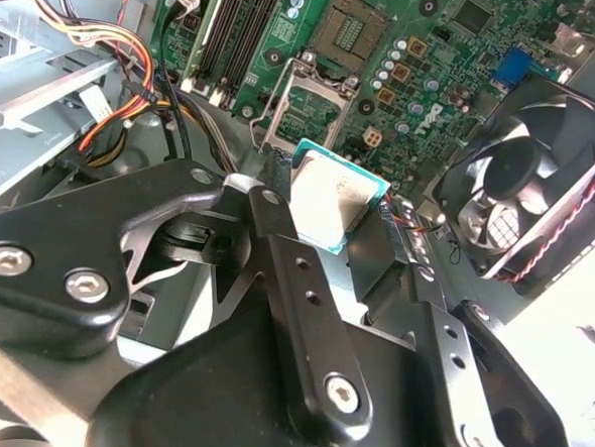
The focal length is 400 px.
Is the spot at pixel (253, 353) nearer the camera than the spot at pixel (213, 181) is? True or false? true
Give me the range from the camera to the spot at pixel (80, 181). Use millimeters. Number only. 316
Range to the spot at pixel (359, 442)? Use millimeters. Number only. 64
